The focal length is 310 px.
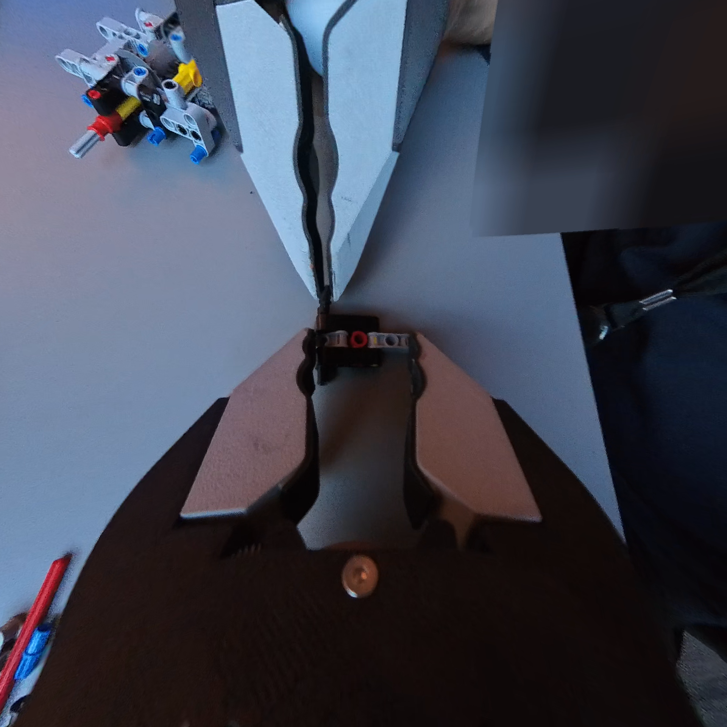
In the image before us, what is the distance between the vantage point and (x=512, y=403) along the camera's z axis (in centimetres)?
15.8

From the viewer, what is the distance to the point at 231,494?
0.218 ft

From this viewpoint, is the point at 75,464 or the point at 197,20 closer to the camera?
the point at 197,20

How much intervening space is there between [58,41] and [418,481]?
0.321 metres

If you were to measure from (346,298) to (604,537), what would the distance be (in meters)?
0.137

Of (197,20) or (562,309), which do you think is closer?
(197,20)

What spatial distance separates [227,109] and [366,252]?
85mm

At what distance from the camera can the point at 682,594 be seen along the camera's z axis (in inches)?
9.63

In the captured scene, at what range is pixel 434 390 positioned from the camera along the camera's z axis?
0.316 feet

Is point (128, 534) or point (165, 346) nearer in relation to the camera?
point (128, 534)

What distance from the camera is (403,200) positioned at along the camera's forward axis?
0.602 ft

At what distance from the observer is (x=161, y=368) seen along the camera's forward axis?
0.144 meters

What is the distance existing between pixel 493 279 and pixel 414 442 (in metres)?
0.134

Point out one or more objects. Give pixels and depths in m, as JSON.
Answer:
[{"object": "smooth grey table", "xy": [138, 314], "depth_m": 0.150}]

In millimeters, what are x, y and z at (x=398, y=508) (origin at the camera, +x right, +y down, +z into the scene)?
(16, 67, 140)

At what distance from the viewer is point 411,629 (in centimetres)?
4.4

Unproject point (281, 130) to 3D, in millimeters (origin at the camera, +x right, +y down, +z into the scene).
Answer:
(-30, -86, 113)

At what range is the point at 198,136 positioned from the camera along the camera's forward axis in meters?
0.166
